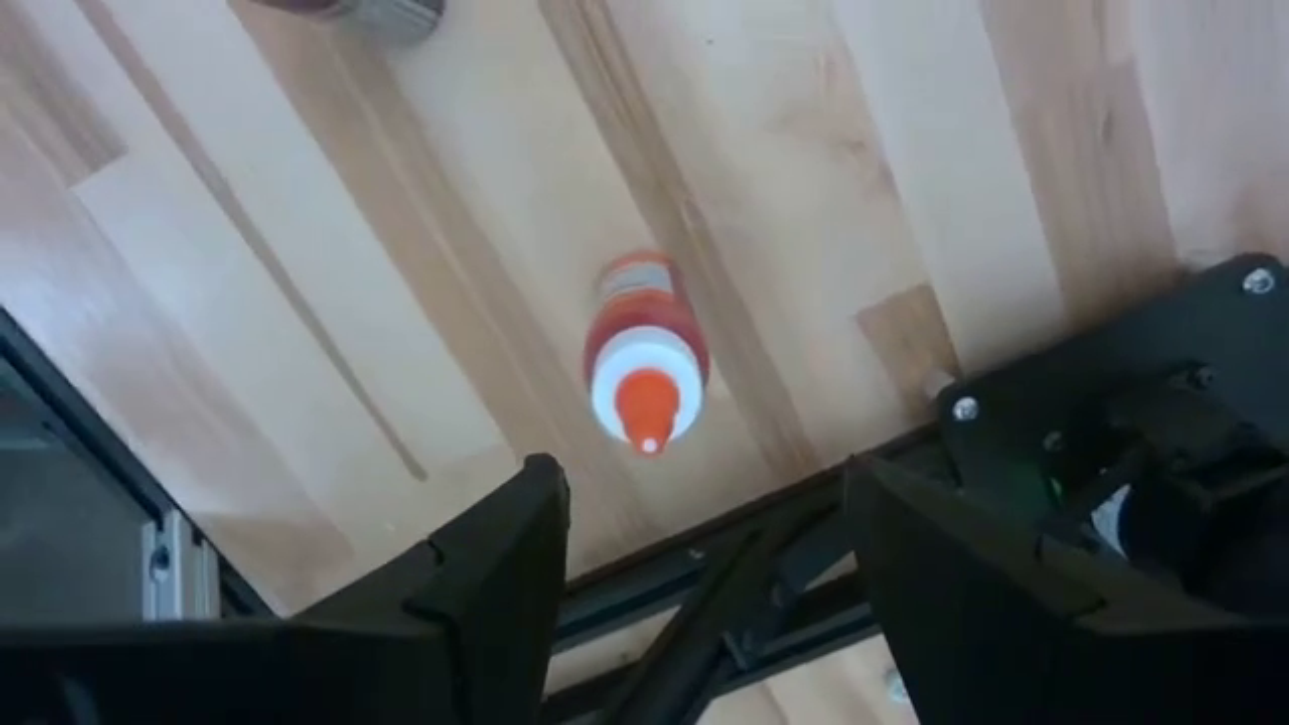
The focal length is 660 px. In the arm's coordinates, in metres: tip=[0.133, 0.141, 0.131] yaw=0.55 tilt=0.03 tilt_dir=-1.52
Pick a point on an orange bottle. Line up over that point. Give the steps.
Orange bottle: at (647, 361)
Where the gripper would land: (693, 356)
Offset right in the image: about -0.011 m
Offset up in the image: about 0.000 m
Image right, in the arm's axes = (cos(yaw), sin(yaw)) = (cos(0.55), sin(0.55)) = (0.853, 0.523)
Image up, in the arm's axes = (-sin(yaw), cos(yaw)) = (-0.523, 0.853)
Move = offset right * image right + offset up * image up = -0.011 * (0.853, 0.523) + 0.000 * (-0.523, 0.853) = (-0.009, -0.006) m
New position = tip + move = (0.133, 0.141) + (-0.009, -0.006) = (0.124, 0.135) m
Length of the move = sqrt((-0.009)^2 + (-0.006)^2) = 0.011 m
Lined up already (within 0.02 m)? 0.011 < 0.02, so yes
